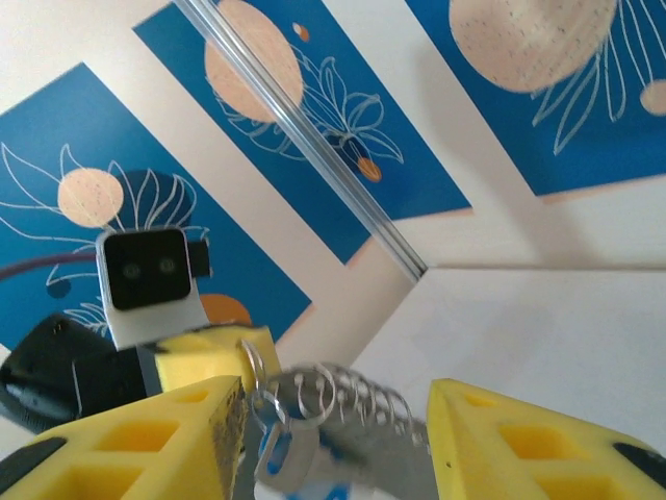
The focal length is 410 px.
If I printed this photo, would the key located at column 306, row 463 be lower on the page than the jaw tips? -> Yes.
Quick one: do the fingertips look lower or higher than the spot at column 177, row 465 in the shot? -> In the shot, the fingertips appear higher than the spot at column 177, row 465.
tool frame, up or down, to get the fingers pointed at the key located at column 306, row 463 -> Shift down.
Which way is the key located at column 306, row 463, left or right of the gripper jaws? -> Left, that's it.
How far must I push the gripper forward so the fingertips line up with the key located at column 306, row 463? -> That'd be 2.5 centimeters.
